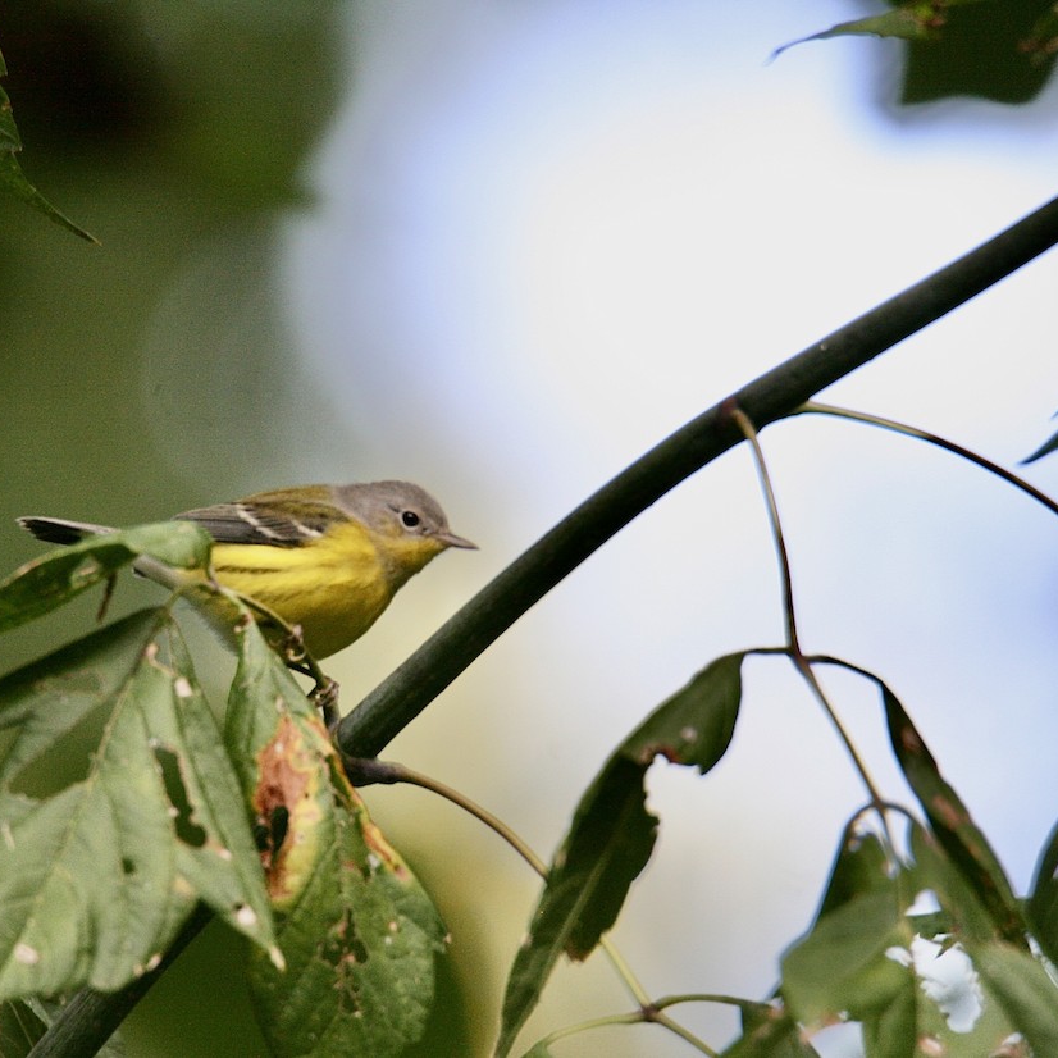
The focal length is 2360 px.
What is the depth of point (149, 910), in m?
0.57
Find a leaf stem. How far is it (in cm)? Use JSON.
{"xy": [792, 611], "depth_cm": 60.6}
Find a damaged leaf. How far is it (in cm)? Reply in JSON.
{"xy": [95, 826], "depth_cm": 57.3}
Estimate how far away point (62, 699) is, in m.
0.58
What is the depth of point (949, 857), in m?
0.59
